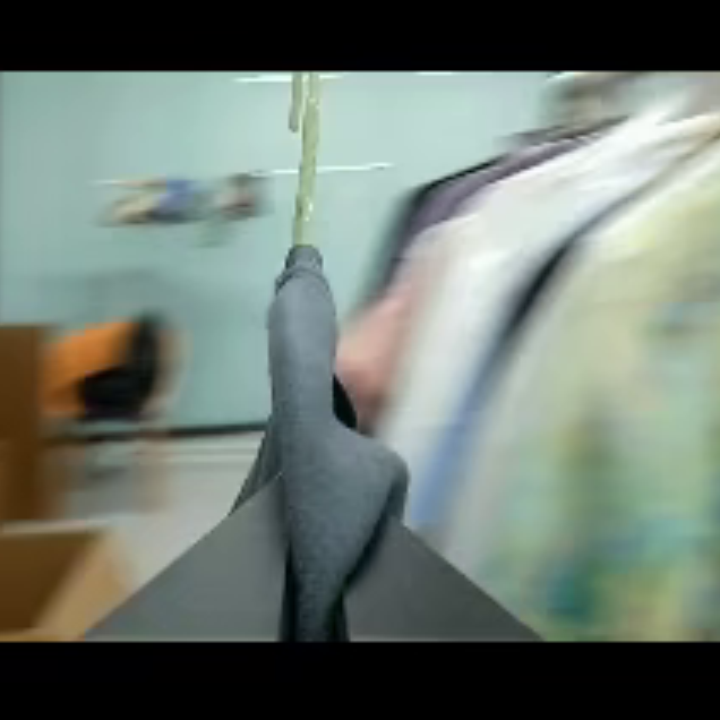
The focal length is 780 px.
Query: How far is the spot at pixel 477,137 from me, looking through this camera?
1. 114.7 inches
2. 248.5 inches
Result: 1
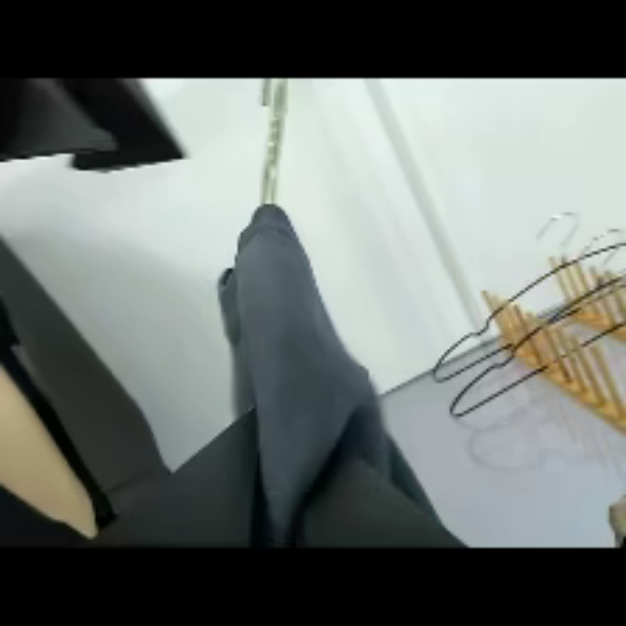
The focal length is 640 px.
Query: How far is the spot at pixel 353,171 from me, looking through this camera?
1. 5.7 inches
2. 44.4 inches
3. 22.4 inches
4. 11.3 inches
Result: 2
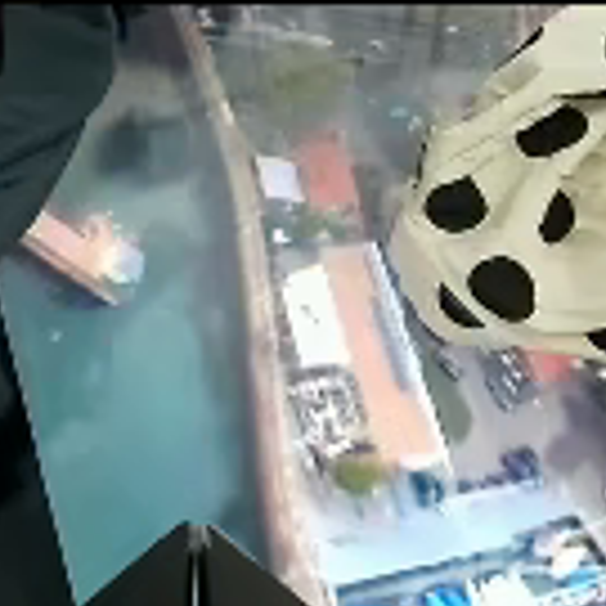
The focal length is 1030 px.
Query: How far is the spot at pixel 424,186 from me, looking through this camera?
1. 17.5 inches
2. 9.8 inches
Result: 1
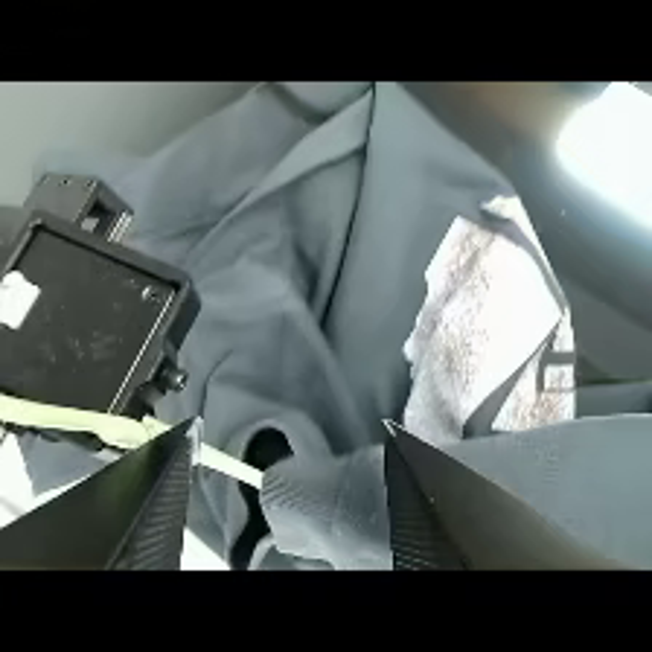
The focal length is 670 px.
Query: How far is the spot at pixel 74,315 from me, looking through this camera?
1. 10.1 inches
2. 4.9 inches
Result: 1
